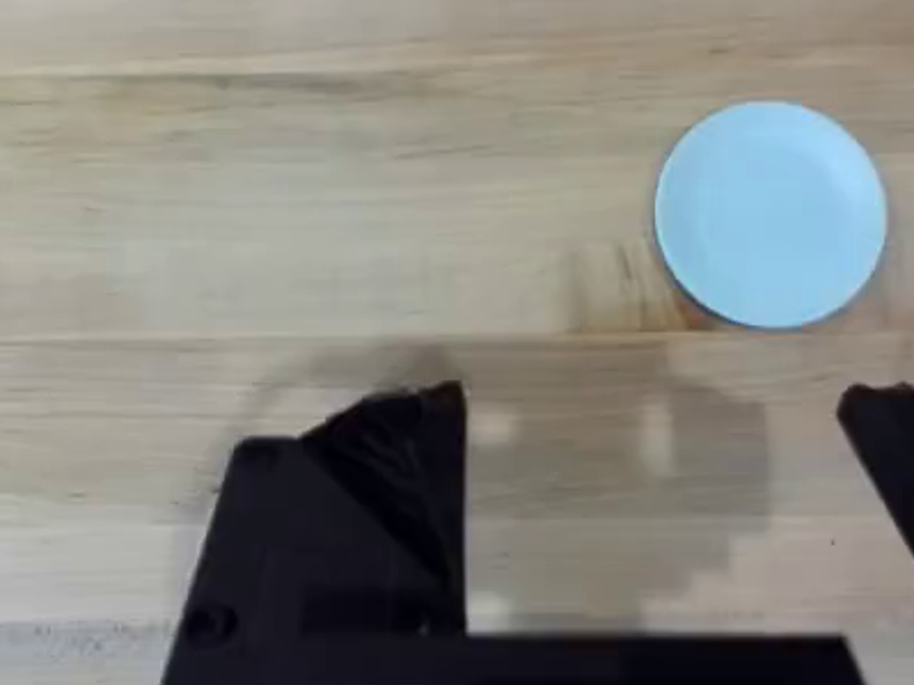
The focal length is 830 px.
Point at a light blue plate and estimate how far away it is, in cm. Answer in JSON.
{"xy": [770, 195], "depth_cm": 42.1}
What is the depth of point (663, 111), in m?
0.43
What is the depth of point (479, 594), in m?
0.41
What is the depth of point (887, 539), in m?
0.41
